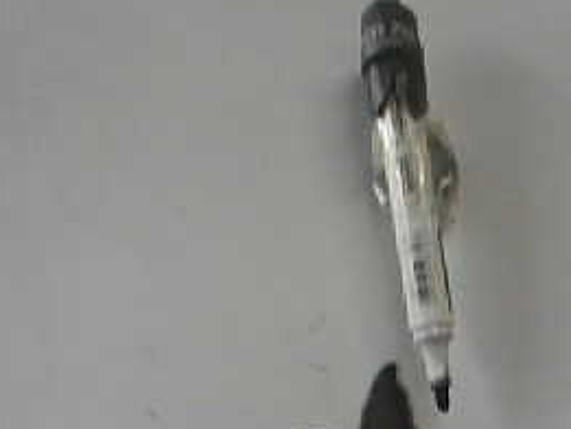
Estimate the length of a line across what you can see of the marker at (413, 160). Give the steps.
Actual size ≈ 13.4 cm
Opposite edges: (398, 3), (436, 402)
Size in the image = sqrt((436 - 398)^2 + (402 - 3)^2) = 401 px
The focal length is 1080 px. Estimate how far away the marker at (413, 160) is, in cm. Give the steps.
Depth = focal length * actual size / size in the image = 1080 * 13.4 / 401 = 36.1 cm
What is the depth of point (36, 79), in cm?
40.0
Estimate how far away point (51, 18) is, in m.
0.406
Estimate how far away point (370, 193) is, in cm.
37.5
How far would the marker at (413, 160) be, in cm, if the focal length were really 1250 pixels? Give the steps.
Depth = focal length * actual size / size in the image = 1250 * 13.4 / 401 = 41.8 cm
